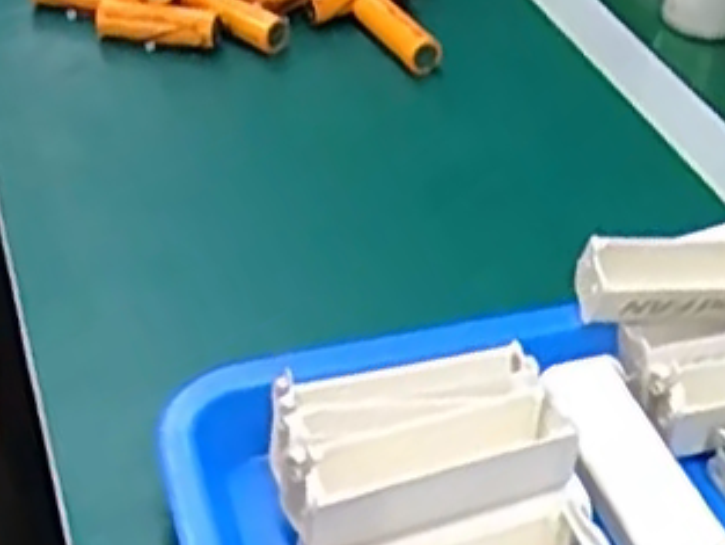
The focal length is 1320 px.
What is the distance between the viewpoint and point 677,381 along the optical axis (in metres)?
0.51

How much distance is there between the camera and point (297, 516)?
44.6cm

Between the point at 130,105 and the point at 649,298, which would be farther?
the point at 130,105

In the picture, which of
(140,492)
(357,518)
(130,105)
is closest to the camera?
(357,518)

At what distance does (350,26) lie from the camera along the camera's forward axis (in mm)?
816

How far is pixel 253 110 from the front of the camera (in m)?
0.76

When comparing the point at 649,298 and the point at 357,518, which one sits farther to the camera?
the point at 649,298

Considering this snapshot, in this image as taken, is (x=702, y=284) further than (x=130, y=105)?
No

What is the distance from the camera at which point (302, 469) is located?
43.8 centimetres

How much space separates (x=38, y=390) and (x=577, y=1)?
1.614ft

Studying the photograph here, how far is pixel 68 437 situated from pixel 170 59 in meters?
0.30

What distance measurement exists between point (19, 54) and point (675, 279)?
0.42m

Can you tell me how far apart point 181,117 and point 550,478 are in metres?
0.36

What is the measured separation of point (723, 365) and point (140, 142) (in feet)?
1.12

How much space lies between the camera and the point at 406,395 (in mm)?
506

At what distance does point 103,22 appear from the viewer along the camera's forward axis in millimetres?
799

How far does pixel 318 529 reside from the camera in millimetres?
440

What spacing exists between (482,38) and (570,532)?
0.42 metres

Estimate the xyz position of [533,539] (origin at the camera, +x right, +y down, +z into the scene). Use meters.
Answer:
(0.060, 0.093, 0.462)

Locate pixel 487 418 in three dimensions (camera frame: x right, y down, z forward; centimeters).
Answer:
(4.5, 5.2, 47.5)

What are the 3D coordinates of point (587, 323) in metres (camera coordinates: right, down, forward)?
(0.094, 0.021, 0.550)

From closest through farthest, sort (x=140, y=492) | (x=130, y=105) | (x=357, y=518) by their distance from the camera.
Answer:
1. (x=357, y=518)
2. (x=140, y=492)
3. (x=130, y=105)

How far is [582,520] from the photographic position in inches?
18.14
